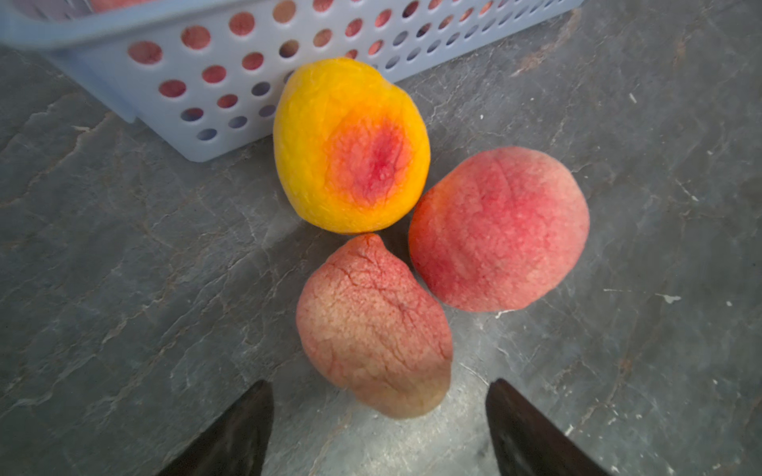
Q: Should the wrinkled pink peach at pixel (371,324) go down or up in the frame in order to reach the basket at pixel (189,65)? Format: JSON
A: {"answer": "up"}
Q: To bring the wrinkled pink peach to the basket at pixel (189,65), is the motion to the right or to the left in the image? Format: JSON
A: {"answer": "left"}
